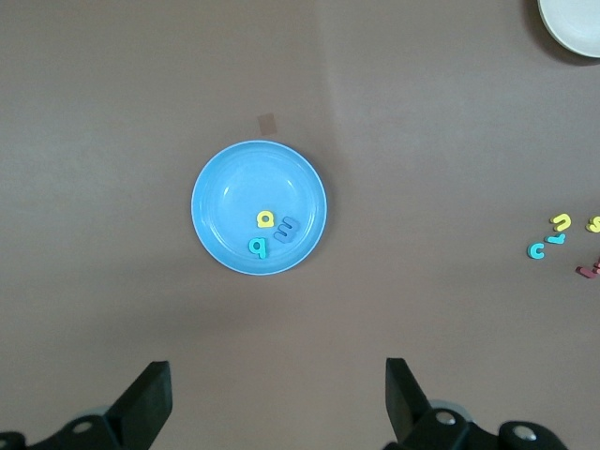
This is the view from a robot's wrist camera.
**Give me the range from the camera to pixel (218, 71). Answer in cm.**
The depth is 52.9cm.

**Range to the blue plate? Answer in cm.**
The blue plate sits about 54.7cm away.

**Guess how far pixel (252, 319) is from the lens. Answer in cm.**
Depth: 57.9cm.

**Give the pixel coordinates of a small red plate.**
There isn't a small red plate in this view.

